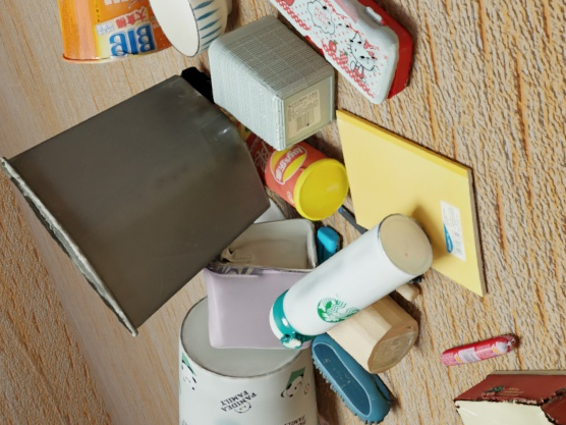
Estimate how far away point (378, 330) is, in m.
1.030
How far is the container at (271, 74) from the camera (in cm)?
98.3
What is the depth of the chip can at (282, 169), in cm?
109.3
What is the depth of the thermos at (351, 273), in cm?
98.5
